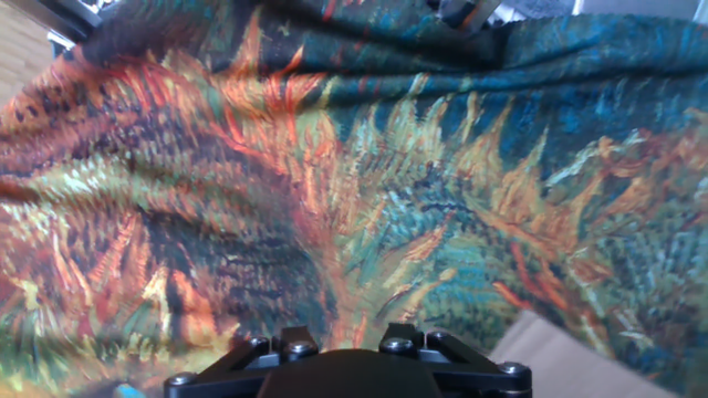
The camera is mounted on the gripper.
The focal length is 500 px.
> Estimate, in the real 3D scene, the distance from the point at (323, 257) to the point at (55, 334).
~23.1cm
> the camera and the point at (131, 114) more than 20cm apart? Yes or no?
yes
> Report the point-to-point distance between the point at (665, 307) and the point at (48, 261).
~53.9cm
